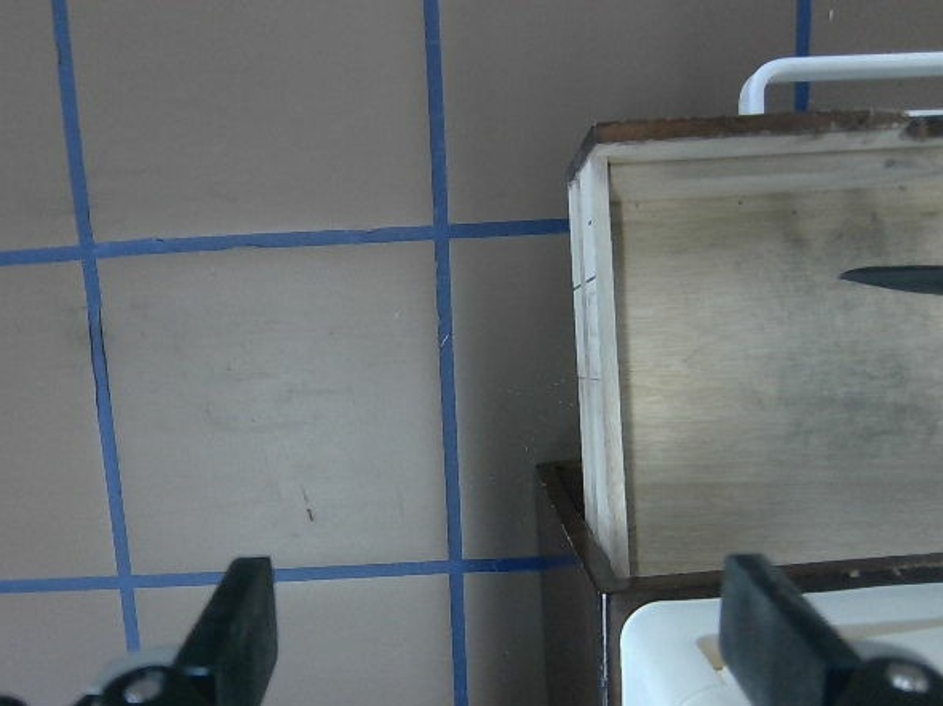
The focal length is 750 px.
Input: Left or right: which way must the jaws travel to line up with the white bar handle at (870,64)?
Output: right
Input: find the forward offset of the white bar handle at (870,64) from the fingertips along the tool axis
Give it in inches. Round it.
Output: 9
Input: Looking through the wrist camera, do I go up or down to face the white bar handle at (870,64) head-on?
Output: up
